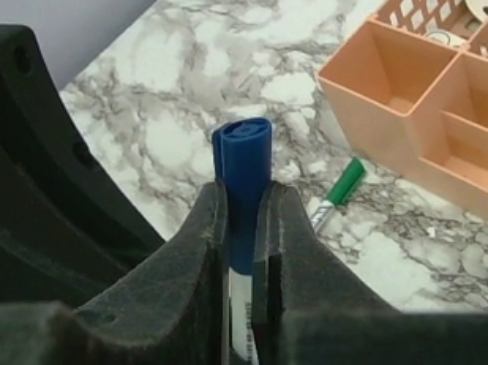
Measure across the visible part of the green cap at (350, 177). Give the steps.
Real size ≈ 3.8 cm
Opposite edges: (332, 203), (361, 163)
Apparent size = √((361 - 332)² + (203 - 163)²) = 49 px
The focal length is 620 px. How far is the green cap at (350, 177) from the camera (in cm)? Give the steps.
Depth = focal length · real size / apparent size = 620 · 3.8 / 49 = 48.1 cm
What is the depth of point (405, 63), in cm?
46.8
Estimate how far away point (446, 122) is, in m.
0.425
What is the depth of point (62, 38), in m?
0.729
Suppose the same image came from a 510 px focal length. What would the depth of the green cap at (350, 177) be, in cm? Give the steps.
Depth = focal length · real size / apparent size = 510 · 3.8 / 49 = 39.6 cm
